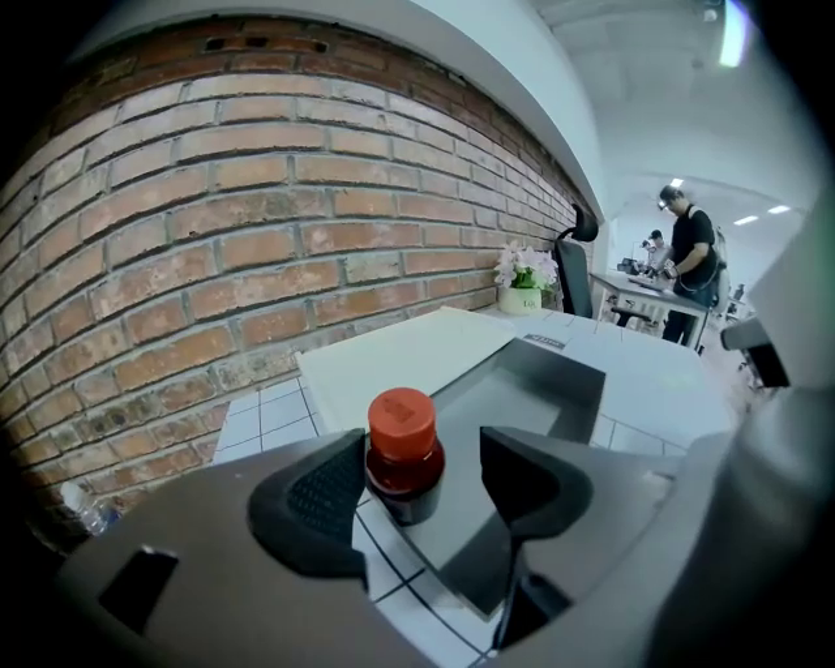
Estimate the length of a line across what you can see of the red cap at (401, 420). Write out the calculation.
True span ≈ 3.2 cm
Opposite edges: (401, 388), (401, 461)
Apparent span = 461 - 388 = 73 px
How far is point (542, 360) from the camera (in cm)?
22.6
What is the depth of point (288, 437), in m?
0.186
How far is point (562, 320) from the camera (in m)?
0.477
